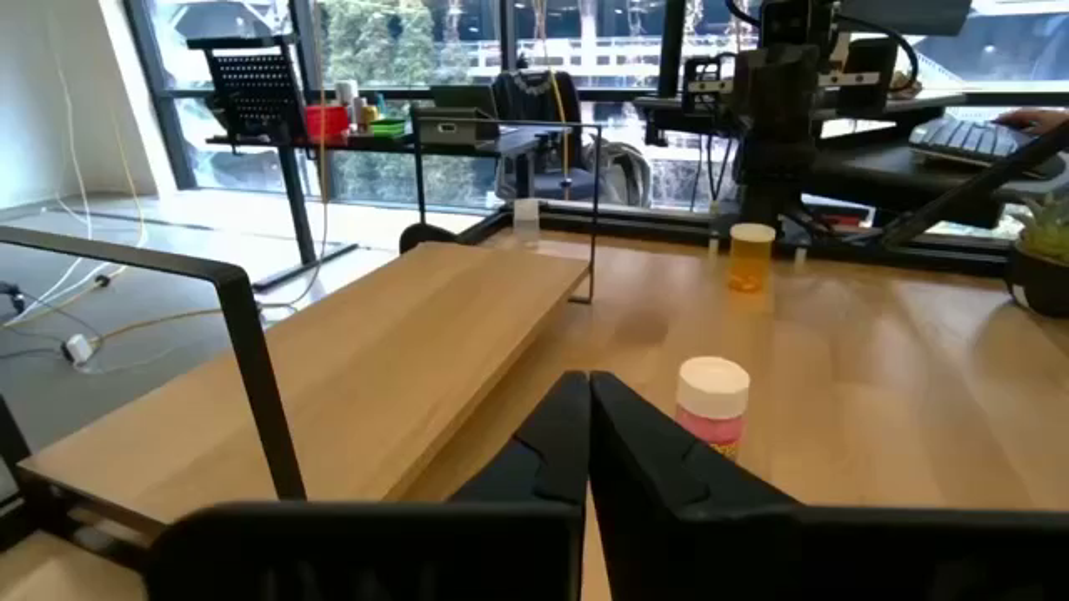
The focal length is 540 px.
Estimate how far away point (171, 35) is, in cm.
313.7
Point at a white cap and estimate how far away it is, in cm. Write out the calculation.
Location: (714, 381)
Endpoints: (678, 388), (747, 388)
Size in pixels = 747 - 678 = 69 px
Actual size ≈ 3.7 cm
Depth = focal length * actual size / size in pixels = 540 * 3.7 / 69 = 29.0 cm
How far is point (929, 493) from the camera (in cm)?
30.8
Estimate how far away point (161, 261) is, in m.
0.18
